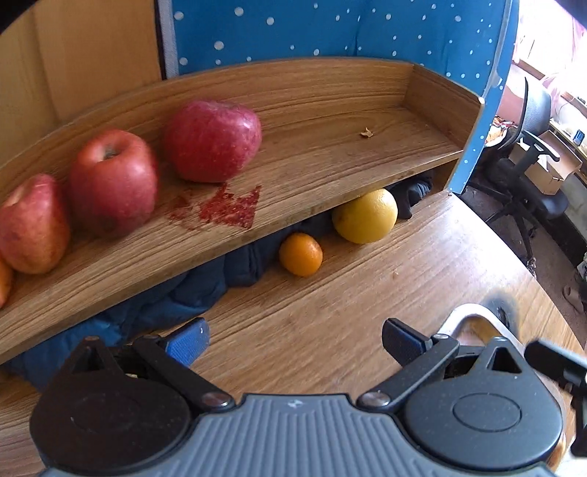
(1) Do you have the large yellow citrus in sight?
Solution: yes
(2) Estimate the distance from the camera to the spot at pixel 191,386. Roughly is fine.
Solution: ~6 cm
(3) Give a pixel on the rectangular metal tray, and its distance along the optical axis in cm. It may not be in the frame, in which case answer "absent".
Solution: absent
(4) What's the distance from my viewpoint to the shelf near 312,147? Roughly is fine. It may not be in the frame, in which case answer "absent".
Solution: ~23 cm
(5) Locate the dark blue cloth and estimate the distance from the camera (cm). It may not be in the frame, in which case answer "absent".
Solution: 176,297, 18 cm
